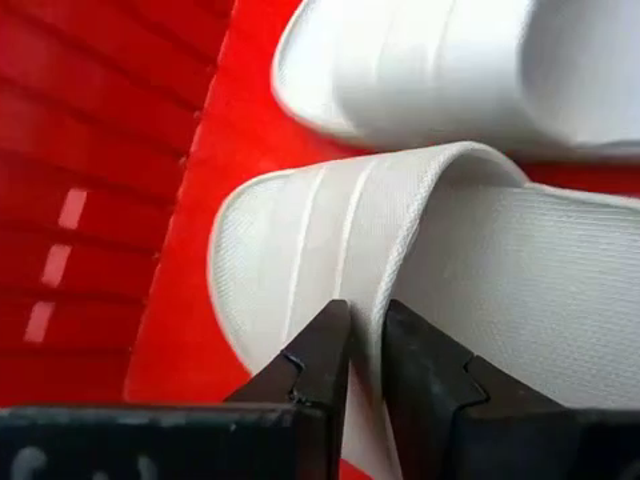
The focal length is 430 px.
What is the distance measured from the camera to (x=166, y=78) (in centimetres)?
25.7

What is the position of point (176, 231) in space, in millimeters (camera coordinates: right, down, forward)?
(-90, -5, 271)

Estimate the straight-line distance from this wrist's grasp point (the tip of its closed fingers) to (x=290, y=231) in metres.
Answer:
0.038

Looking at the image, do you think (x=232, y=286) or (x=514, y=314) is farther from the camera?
(x=232, y=286)

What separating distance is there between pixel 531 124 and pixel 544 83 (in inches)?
0.54

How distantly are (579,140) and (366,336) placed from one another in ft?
0.293

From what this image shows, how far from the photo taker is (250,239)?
15.2 centimetres

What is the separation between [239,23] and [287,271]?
217 millimetres

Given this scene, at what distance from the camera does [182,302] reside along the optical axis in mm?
256

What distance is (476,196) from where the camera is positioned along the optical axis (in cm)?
13.2

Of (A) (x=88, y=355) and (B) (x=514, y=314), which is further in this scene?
(A) (x=88, y=355)

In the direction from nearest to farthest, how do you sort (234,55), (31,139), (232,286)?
(232,286)
(31,139)
(234,55)

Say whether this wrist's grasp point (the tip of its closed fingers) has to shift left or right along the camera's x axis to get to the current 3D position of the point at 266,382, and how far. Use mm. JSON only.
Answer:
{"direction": "left", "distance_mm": 19}

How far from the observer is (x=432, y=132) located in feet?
0.454

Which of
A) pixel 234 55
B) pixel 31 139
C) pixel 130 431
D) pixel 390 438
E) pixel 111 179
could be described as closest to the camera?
pixel 130 431

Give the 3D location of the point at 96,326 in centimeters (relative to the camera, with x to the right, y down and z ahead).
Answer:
(-12.9, 5.0, 24.9)

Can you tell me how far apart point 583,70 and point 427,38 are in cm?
4.9

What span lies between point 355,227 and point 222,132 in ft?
0.605

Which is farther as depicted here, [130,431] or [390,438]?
[390,438]

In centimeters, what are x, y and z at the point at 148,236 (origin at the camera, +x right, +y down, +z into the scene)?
(-10.5, -0.2, 26.5)

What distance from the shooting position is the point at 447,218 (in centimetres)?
13.2

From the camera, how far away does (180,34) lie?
10.18 inches

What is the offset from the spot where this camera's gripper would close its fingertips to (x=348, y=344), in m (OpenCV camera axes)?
(-0.006, -0.001, -0.029)

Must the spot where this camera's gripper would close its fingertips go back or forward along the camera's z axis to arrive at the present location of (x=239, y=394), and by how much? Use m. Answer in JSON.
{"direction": "back", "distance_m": 0.049}

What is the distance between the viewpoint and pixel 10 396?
21.5 centimetres

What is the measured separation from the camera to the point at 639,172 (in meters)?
0.129

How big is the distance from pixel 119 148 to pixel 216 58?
8.9 centimetres
